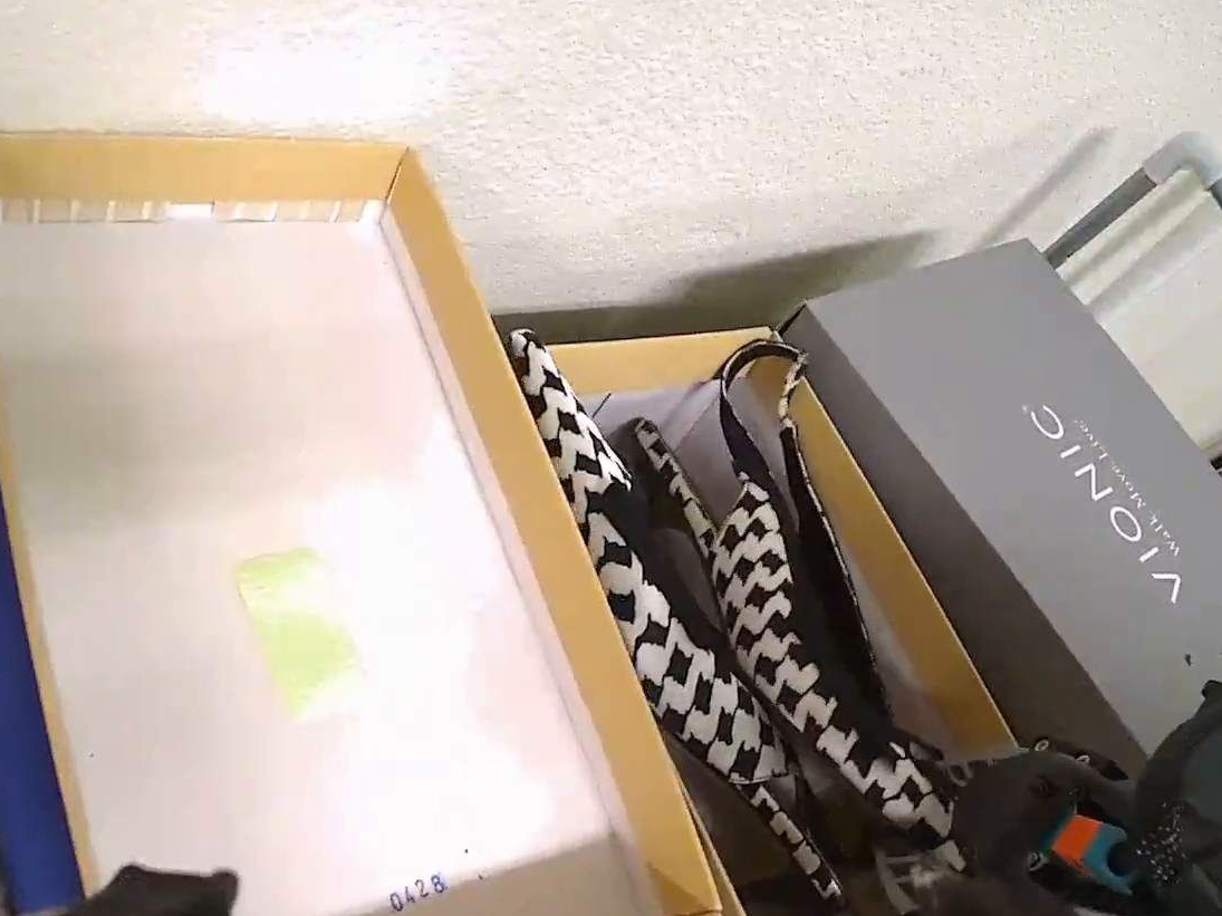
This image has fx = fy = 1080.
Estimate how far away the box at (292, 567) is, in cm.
30.6
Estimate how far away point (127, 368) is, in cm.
32.5
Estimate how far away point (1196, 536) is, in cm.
48.1
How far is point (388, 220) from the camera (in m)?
0.386
